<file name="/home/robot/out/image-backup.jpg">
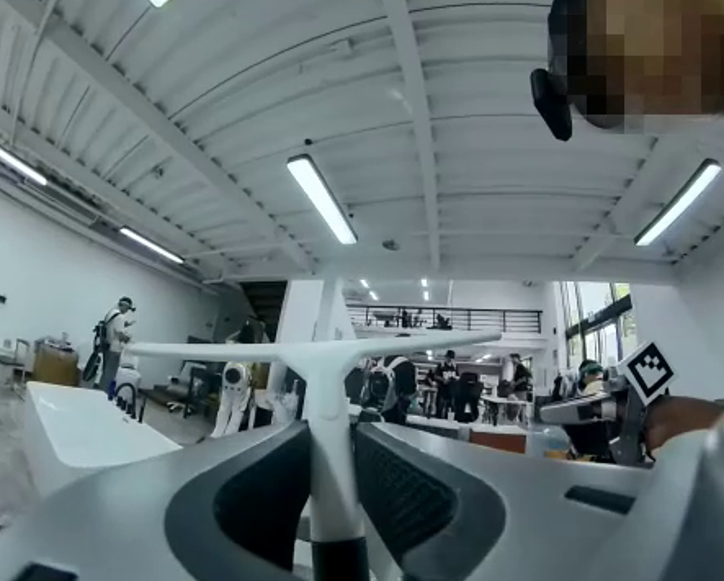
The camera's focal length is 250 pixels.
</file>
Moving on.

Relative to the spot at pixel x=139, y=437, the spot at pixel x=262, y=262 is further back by 3.24 m.
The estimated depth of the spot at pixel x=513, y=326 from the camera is 8.16 m.
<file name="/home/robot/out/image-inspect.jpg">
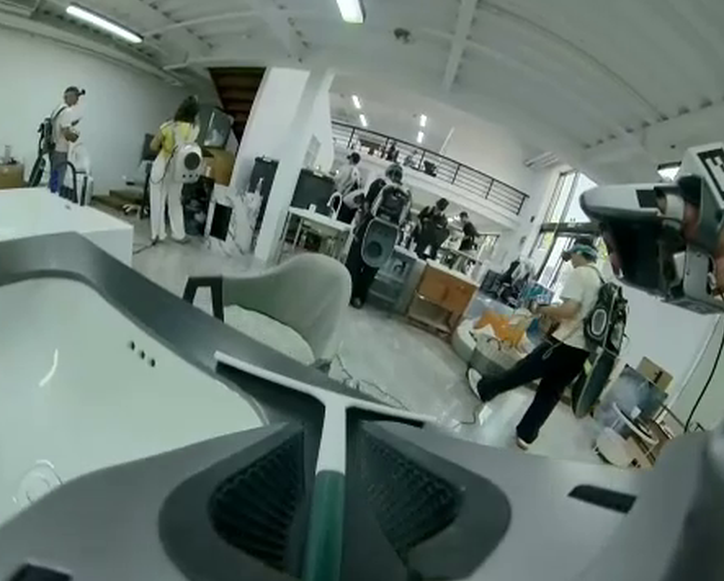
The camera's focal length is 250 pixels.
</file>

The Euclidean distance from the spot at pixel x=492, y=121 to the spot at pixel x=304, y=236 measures 2.87 m.
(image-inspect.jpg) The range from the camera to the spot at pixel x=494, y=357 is 2.19 m.
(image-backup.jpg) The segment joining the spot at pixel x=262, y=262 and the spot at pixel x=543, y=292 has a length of 9.30 m.
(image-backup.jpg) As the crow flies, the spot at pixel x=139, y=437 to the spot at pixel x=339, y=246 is 3.12 m.
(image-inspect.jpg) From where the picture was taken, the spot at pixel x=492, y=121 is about 2.58 m away.
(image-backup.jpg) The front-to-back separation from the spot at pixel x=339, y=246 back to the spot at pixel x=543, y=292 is 4.55 m.
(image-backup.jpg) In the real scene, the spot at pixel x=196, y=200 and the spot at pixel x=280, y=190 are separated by 1.18 m, point to point.
